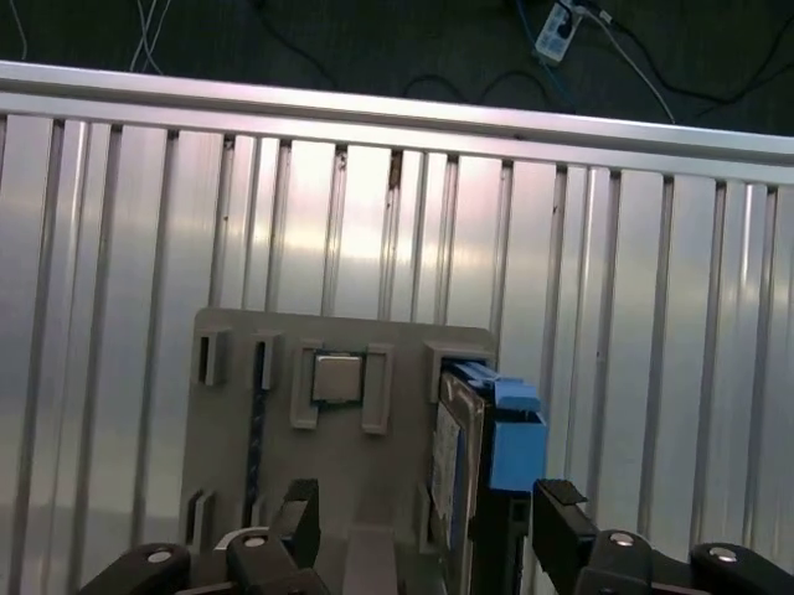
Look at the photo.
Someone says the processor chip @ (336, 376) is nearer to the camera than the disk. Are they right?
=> no
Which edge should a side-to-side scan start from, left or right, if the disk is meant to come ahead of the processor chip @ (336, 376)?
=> right
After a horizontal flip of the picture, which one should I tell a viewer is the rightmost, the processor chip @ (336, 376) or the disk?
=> the processor chip
